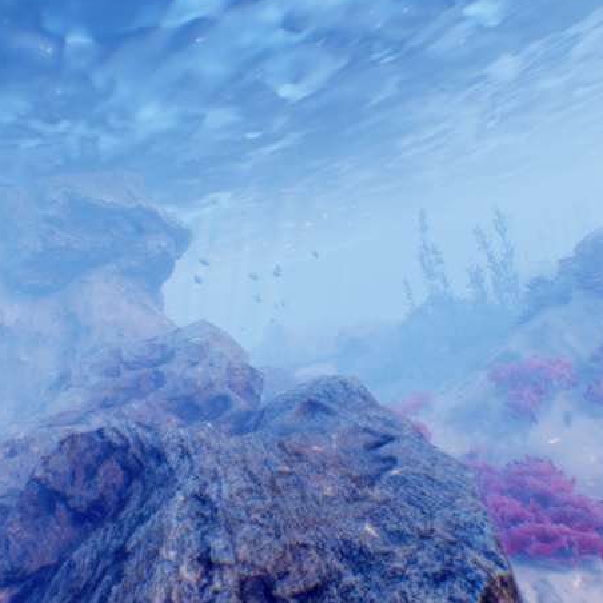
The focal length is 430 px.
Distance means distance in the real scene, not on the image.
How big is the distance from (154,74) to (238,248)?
35.4 meters

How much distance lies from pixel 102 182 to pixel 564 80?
76.9 feet

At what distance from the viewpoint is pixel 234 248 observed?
158 feet

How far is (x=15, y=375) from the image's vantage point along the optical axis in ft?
56.8

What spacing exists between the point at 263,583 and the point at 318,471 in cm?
160

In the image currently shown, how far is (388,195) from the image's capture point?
40500 mm

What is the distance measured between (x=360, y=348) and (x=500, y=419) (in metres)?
16.6

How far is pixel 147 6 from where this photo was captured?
35.4ft

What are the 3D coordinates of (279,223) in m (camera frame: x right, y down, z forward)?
(-1.85, -7.14, 40.49)

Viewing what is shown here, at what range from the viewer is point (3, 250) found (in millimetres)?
19496

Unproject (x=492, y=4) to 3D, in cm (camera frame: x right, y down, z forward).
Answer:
(623, -953, 1384)

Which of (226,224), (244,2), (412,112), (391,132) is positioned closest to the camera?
(244,2)

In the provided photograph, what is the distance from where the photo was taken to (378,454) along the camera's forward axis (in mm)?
5307

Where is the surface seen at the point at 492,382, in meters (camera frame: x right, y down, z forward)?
(6.97, 2.94, 14.77)

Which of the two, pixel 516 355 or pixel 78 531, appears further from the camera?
pixel 516 355

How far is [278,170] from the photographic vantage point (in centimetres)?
2504

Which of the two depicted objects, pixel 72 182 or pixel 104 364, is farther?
pixel 72 182

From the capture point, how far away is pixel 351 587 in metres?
2.98

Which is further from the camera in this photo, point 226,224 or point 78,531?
point 226,224

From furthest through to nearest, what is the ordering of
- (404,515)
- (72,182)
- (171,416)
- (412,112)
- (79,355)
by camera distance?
(412,112)
(72,182)
(79,355)
(171,416)
(404,515)

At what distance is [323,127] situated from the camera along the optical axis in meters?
20.5

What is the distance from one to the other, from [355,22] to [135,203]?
11.0m

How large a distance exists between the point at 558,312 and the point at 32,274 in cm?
2091
